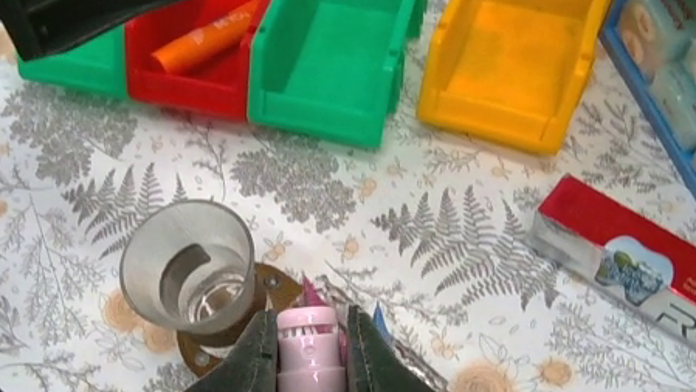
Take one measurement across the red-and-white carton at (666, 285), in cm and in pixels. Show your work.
True span ≈ 5.9 cm
Edge pixels: (647, 318), (690, 244)
Span in pixels = √((690 − 647)² + (318 − 244)²) = 86 px
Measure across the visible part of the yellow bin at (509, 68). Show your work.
True span ≈ 12.0 cm
Edge pixels: (443, 12), (592, 55)
Span in pixels = √((592 − 443)² + (55 − 12)²) = 155 px
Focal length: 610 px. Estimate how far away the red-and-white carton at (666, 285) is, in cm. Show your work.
Distance from the camera = focal length × true span / span in pixels = 610 × 5.9 / 86 = 41.8 cm
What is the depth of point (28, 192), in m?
0.565
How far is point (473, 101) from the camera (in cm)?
49.5
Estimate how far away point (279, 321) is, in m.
0.137
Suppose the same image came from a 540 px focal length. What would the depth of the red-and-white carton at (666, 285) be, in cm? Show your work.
Distance from the camera = focal length × true span / span in pixels = 540 × 5.9 / 86 = 37.0 cm
